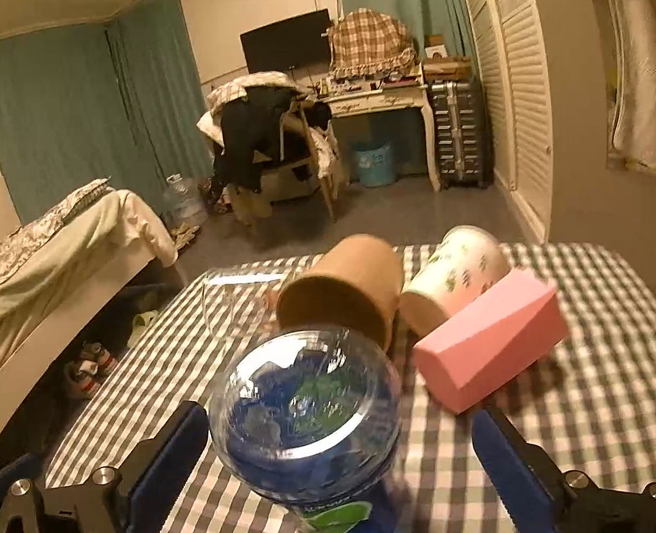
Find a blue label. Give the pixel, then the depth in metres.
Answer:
(325,483), 0.089 metres

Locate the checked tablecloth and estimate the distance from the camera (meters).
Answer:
(588, 436), 0.144 meters

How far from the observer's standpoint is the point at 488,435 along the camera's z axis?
8.7cm

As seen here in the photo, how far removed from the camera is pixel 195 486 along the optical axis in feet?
0.601

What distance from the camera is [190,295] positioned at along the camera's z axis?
437mm

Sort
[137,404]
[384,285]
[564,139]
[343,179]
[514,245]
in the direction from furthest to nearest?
[343,179]
[564,139]
[514,245]
[137,404]
[384,285]

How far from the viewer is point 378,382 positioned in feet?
0.355

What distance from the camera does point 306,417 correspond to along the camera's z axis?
4.02 inches

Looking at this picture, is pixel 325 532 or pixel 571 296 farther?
pixel 571 296

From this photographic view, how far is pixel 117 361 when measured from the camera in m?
1.209

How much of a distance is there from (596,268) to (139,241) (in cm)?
157.5

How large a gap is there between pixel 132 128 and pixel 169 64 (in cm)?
82.8

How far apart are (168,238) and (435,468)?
5.240ft

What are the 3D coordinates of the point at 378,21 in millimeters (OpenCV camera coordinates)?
(326, -1764, 1935)

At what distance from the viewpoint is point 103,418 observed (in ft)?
0.841

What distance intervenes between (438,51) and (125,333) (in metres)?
2.571

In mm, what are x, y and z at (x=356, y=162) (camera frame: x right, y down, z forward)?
(202, -764, 2398)

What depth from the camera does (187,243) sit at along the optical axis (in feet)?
7.463

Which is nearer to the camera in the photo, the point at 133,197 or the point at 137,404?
the point at 137,404

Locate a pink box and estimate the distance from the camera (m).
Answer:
[490, 342], 0.180 m
